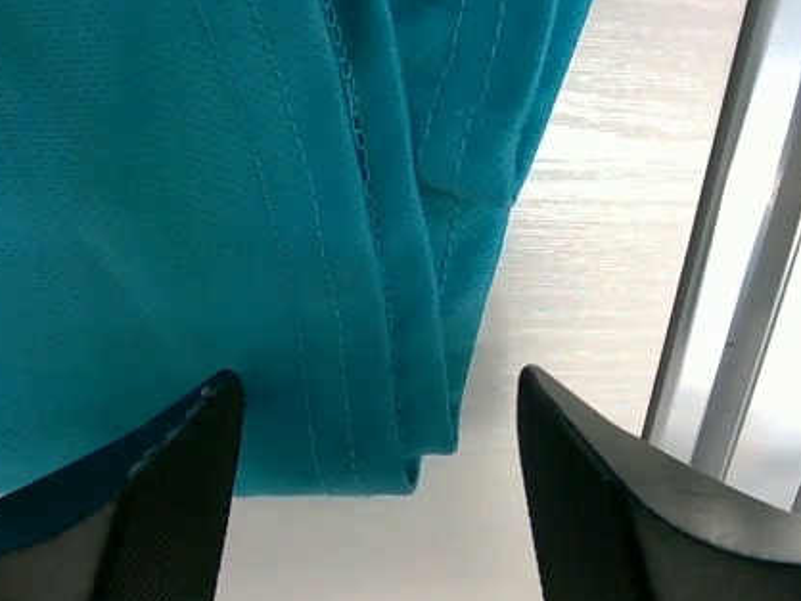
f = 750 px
The teal cloth at pixel [133, 113], left or right of the fingertips, and how much in centimeters? A rough figure will do. Tell me briefly.
Maybe 4 centimetres left.
How far does the hand have to reach forward to get level with the teal cloth at pixel [133, 113] in centimeters? A rough figure will do. Tell me briefly.
That'd be 2 centimetres.
